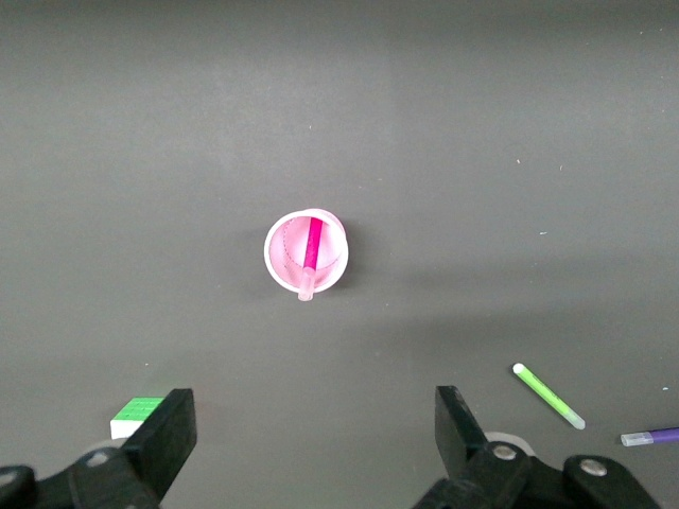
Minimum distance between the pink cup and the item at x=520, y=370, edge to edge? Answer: ~27.7 cm
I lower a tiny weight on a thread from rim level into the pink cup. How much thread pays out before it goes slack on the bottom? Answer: ~9.5 cm
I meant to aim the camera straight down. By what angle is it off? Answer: ~10°
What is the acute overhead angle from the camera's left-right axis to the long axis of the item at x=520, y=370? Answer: ~42°
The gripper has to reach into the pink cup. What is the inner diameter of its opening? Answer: ~8.1 cm
